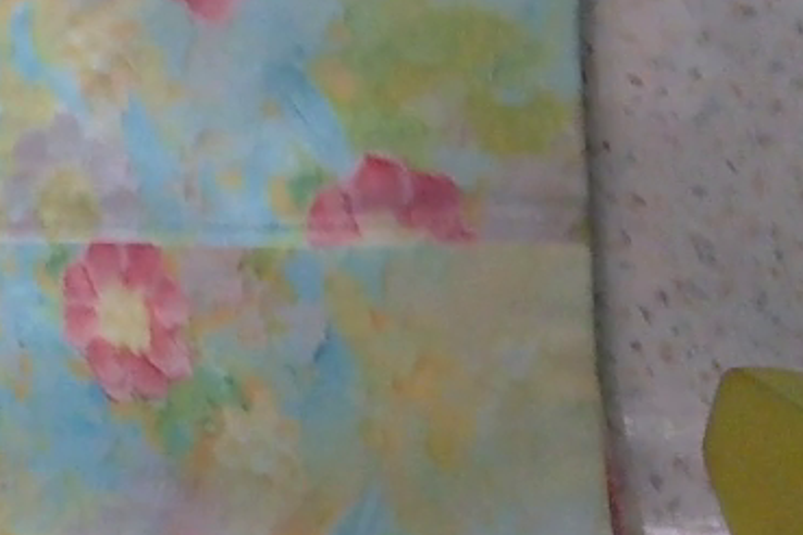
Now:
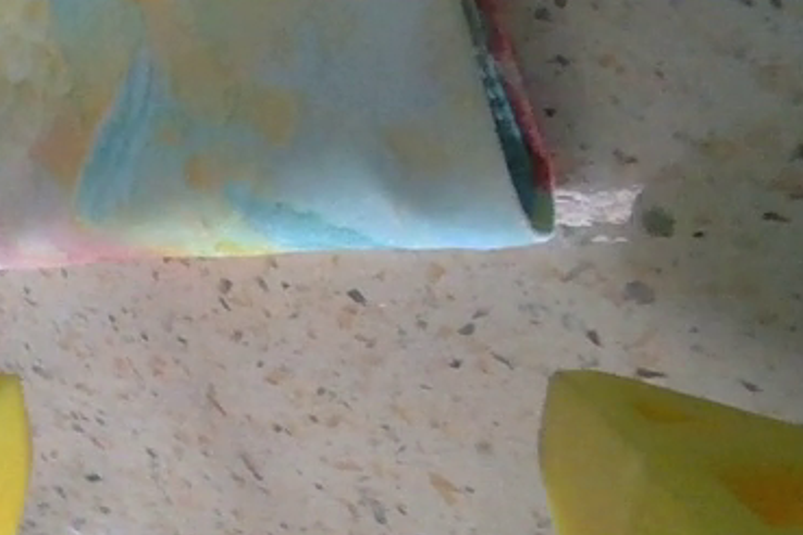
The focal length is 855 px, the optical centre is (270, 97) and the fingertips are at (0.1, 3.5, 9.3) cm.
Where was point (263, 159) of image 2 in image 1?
out of view
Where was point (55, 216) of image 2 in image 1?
out of view
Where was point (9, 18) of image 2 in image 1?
[261, 427]
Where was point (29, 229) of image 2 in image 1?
out of view
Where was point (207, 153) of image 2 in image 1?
out of view
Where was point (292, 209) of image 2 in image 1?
out of view
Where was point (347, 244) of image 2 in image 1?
out of view
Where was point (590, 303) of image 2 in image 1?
out of view
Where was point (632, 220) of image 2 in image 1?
out of view
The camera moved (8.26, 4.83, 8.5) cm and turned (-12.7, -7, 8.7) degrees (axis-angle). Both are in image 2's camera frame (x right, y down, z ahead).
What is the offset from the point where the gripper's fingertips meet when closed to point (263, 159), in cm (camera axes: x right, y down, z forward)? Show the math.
In image 1: out of view, so can't triangulate
Estimated depth ≈ 11.9 cm
Right of the camera = (x - centre x) * depth / focal length = (263 - 270) * 11.9 / 855 = -0.1 cm
Down from the camera = (y - centre y) * depth / focal length = (159 - 97) * 11.9 / 855 = 0.9 cm
From the fingertips = (right, down, depth) - fingertips = (-0.1, 0.9, 11.9) - (0.1, 3.5, 9.3) = (-0.2, -2.6, 2.6) cm
Would the fingertips close on that exact spot? no
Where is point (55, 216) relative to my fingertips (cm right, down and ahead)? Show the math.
In image 1: out of view, so can't triangulate
Estimated depth ≈ 14.5 cm
Right of the camera = (x - centre x) * depth / focal length = (55 - 270) * 14.5 / 855 = -3.6 cm
Down from the camera = (y - centre y) * depth / focal length = (216 - 97) * 14.5 / 855 = 2.0 cm
From the fingertips = (right, down, depth) - fingertips = (-3.6, 2.0, 14.5) - (0.1, 3.5, 9.3) = (-3.7, -1.5, 5.2) cm
Would the fingertips close on that exact spot? no
